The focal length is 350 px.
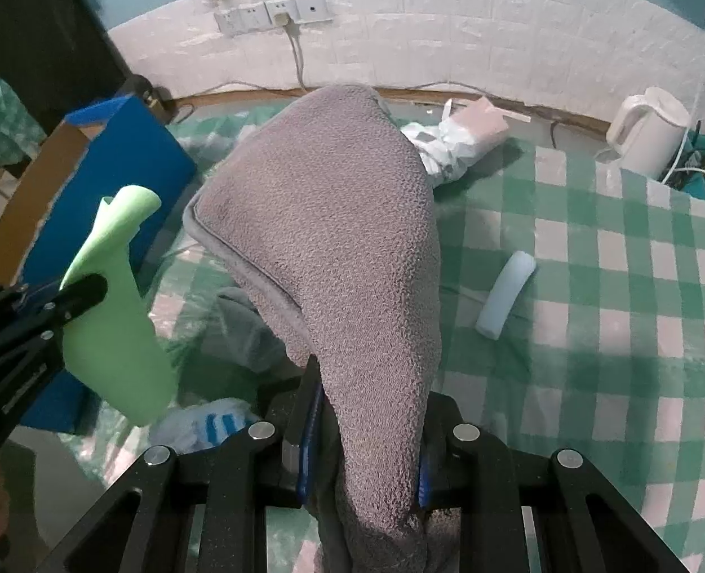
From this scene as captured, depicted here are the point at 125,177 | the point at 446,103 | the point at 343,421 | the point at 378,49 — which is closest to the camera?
the point at 343,421

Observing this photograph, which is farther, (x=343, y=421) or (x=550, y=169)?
(x=550, y=169)

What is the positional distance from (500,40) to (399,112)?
1.075ft

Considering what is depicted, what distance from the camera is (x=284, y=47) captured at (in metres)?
0.77

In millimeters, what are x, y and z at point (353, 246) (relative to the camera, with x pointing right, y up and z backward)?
(0, 12, -103)

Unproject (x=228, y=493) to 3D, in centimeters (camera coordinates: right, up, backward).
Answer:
(-2.5, -4.1, -5.7)

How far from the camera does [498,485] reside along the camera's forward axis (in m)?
0.06

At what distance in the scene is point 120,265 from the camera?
161 mm

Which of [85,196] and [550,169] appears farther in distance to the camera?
[550,169]

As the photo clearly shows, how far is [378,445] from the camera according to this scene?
84mm

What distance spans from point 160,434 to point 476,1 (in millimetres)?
866

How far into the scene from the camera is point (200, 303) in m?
0.26

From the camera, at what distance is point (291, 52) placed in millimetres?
780

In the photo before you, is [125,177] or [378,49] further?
[378,49]

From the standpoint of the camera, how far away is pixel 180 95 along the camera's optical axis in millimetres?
1011

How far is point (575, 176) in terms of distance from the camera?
24.7 centimetres

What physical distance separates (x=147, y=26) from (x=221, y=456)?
1236 millimetres

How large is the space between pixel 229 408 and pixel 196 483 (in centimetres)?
13.8

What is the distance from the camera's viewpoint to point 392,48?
2.310 ft

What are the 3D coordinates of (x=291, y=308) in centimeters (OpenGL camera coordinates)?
(-2.1, -0.8, -11.8)

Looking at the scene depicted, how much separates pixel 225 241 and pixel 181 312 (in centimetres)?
15.4

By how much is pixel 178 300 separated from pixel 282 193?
0.625 feet

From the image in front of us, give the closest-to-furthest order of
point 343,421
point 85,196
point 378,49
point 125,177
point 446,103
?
point 343,421, point 85,196, point 125,177, point 378,49, point 446,103
